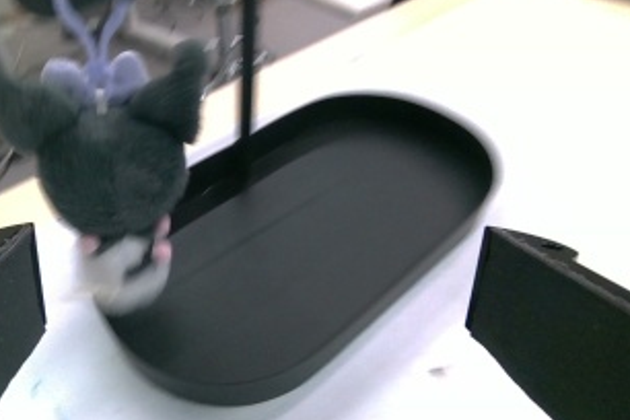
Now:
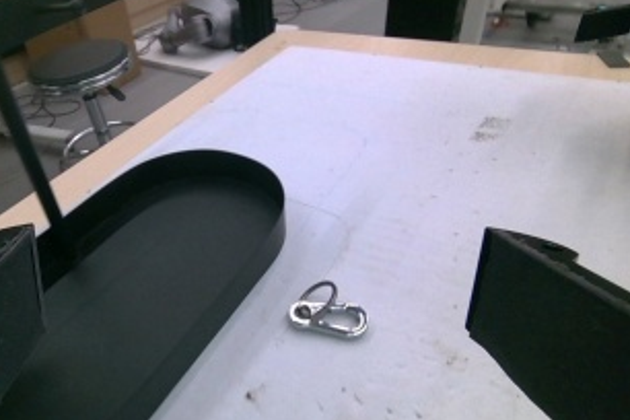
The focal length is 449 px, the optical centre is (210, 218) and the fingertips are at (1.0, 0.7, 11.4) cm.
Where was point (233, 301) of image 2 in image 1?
[427, 267]
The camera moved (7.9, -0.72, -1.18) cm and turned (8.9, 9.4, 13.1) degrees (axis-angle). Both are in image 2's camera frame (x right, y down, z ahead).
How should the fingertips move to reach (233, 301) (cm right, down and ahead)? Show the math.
Match in image 1: (427, 267)
Lens distortion: small
Without the rotation = (427, 267) rotated by (-8.9, -9.4, -13.1) degrees = (359, 293)
Parallax in x = 359 - 233 = 126 px
Pixels from centre = 359 - 210 = 149 px
Depth = (focal length · move right - pixels from centre · move ahead) / parallax = (449 · 7.9 - 149 · (-1.18)) / 126 = (3547.1 - (-175.82)) / 126 = 3722.92 / 126 = 29.5 cm
Right of the camera = (x - centre x) · depth / focal length = (233 - 210) · 29.5 / 449 = 1.5 cm
Down from the camera = (y - centre y) · depth / focal length = (301 - 218) · 29.5 / 449 = 5.5 cm
Offset = (right, down, depth) - fingertips = (1.5, 5.5, 29.5) - (1.0, 0.7, 11.4) = (0.5, 4.8, 18.1) cm
Is that point where the fingertips would close? no
